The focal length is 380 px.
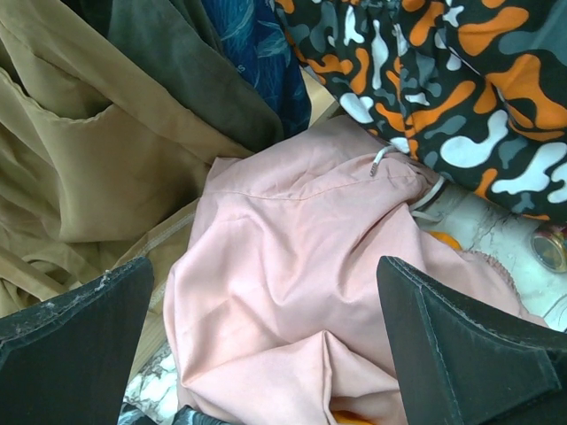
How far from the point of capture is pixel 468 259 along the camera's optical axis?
285mm

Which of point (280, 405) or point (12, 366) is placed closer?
point (12, 366)

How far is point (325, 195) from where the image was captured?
347 millimetres

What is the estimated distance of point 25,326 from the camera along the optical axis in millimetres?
80

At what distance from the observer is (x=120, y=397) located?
0.118 metres

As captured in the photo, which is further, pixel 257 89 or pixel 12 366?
pixel 257 89

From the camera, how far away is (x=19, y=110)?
11.05 inches

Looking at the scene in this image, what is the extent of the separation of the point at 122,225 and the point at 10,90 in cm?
17.3

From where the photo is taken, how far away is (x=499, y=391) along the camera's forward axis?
0.067m

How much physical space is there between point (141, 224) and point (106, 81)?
17.7cm

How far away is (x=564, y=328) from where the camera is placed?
320 mm

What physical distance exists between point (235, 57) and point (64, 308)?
312 mm

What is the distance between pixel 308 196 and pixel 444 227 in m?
0.166

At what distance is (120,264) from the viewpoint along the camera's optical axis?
0.425 metres

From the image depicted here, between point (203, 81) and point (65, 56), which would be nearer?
point (65, 56)

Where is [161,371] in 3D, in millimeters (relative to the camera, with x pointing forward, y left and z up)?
(427, 137, -179)

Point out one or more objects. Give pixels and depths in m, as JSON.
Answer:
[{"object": "small jar", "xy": [557, 248], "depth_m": 0.326}, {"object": "dusty-pink shorts", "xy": [296, 283], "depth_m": 0.303}]

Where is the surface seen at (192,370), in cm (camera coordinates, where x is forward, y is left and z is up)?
(32.8, 7.8, -13.7)
